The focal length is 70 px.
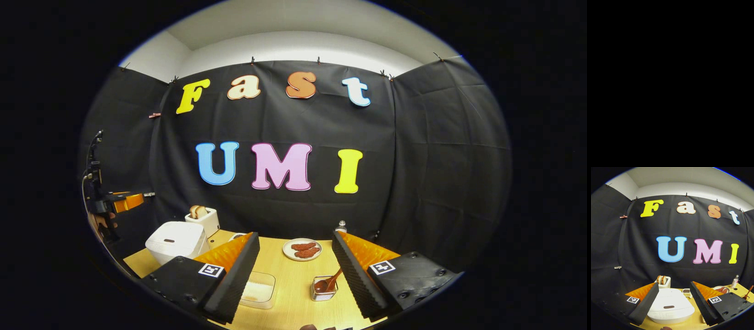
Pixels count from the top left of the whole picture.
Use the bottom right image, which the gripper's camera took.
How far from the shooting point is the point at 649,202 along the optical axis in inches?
31.95

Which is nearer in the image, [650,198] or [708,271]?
[708,271]

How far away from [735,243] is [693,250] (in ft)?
1.872

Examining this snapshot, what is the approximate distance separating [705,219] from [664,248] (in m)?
0.634

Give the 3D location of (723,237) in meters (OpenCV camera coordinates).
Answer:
(0.589, -0.147, 0.688)

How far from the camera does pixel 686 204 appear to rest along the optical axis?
0.780 metres

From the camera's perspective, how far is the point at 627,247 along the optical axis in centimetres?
79.1

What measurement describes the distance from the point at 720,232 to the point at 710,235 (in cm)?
13.4

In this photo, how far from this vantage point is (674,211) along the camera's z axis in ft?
2.604

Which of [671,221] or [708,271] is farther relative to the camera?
[671,221]

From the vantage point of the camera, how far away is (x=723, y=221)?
692 millimetres

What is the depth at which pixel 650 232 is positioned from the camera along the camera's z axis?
0.792m

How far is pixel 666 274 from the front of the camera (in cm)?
77.3

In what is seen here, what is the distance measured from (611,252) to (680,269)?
84.3cm

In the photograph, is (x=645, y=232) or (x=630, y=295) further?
(x=645, y=232)

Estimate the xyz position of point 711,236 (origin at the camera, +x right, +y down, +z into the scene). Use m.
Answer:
(0.443, -0.151, 0.718)

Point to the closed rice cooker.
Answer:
(670, 307)

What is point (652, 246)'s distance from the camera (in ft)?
2.596
